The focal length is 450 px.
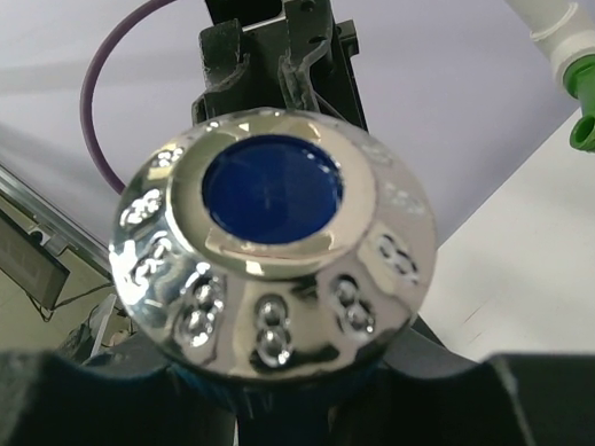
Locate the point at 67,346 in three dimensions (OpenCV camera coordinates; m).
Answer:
(-0.444, 0.239, 0.845)

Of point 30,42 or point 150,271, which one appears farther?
point 30,42

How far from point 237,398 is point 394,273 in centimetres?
3.1

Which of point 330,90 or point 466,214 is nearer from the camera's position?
point 330,90

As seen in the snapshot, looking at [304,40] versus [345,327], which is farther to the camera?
[304,40]

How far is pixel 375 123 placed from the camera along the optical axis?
845 mm

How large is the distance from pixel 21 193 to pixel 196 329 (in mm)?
883

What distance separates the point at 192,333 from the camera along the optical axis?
0.065 meters

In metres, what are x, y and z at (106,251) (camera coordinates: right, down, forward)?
(-0.373, 0.056, 0.857)

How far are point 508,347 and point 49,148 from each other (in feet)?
2.660

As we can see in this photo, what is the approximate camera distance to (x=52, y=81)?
0.770m

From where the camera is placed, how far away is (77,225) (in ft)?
2.745

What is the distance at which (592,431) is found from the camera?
32mm

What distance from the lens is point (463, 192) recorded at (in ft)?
2.938

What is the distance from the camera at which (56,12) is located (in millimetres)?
743

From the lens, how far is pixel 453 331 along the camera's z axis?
2.197 ft

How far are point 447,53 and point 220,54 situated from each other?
0.736 meters

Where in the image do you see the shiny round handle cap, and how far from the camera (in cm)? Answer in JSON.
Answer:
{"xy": [273, 241], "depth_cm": 7.2}
